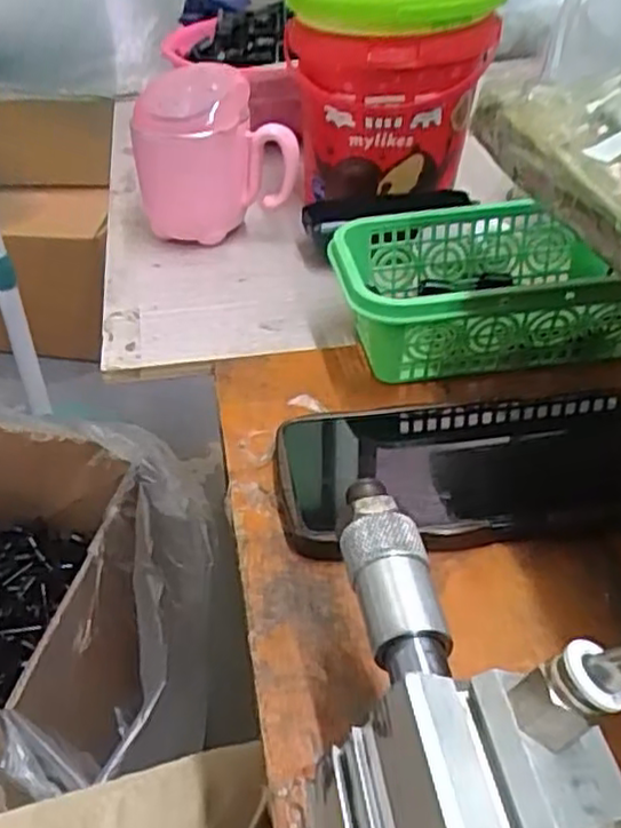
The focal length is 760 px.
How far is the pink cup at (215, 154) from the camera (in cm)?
52.4
